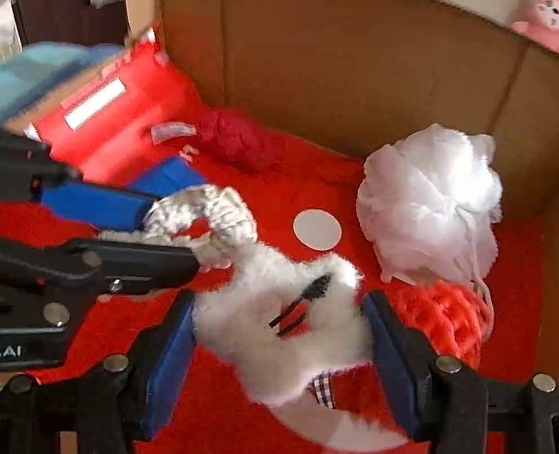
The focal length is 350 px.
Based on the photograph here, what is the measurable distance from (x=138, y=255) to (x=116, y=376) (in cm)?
5.1

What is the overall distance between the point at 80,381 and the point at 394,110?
8.91 inches

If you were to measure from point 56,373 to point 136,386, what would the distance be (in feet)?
0.40

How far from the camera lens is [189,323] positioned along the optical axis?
0.11 metres

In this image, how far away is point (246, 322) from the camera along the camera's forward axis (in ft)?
0.36

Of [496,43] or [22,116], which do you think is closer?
[496,43]

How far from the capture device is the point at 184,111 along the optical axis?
28.3 cm

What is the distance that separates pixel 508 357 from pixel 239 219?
0.17 metres

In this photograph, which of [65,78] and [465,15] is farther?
[65,78]

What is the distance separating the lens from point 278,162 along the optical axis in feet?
0.84

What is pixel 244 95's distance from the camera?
10.70 inches

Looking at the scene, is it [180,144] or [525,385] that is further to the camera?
[180,144]

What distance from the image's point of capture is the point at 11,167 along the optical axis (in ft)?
0.35

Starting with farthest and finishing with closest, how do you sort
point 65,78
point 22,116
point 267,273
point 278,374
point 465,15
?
point 65,78 → point 22,116 → point 465,15 → point 267,273 → point 278,374

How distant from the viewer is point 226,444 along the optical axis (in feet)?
0.46

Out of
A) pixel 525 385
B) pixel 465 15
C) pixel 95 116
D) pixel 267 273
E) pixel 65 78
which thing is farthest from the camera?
pixel 65 78

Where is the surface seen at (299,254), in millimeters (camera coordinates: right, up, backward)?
(12, -17, -208)

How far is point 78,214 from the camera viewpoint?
0.450ft

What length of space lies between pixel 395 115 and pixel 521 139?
89 millimetres

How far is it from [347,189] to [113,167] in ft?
0.57

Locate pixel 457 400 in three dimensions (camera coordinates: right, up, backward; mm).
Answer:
(39, -39, -63)

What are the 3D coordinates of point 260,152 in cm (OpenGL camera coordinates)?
(-1.3, 5.1, -23.4)

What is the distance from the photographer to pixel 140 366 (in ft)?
0.26
